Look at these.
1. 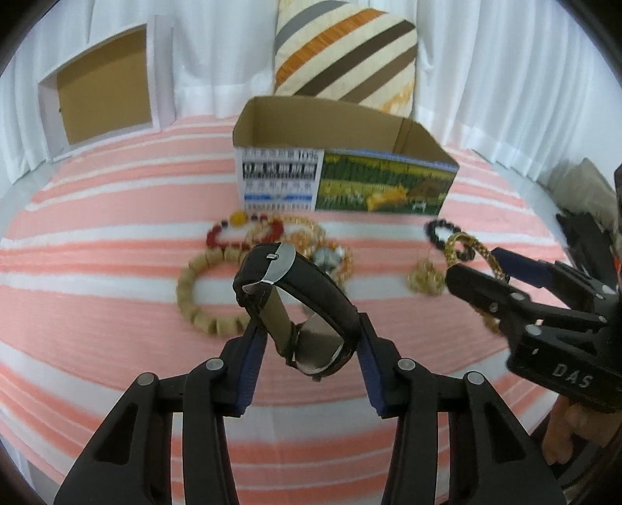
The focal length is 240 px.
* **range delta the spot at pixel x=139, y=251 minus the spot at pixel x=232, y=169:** -12.1 cm
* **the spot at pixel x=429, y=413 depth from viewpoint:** 4.8 cm
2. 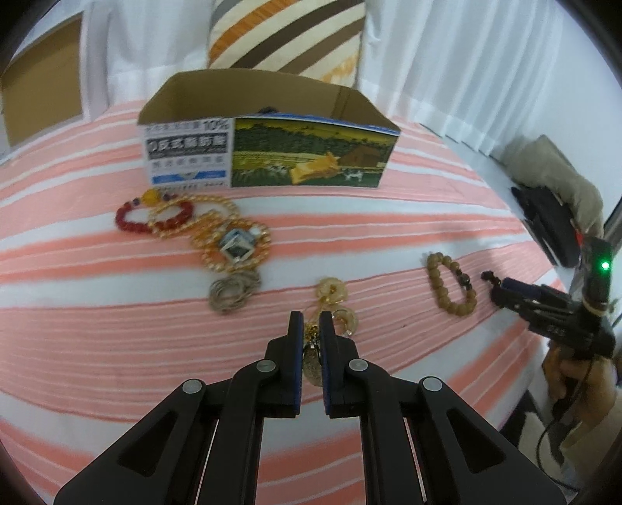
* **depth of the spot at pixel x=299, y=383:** 6.9 cm
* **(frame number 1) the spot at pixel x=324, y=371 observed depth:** 9.9 cm
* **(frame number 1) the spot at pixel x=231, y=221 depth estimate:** 24.2 cm
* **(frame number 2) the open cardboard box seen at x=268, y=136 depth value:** 19.4 cm
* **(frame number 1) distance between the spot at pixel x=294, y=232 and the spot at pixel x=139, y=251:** 16.8 cm
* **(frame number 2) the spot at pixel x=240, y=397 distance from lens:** 5.8 cm
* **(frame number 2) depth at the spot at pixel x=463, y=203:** 35.7 cm
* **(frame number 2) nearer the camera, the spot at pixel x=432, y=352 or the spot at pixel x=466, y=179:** the spot at pixel x=432, y=352
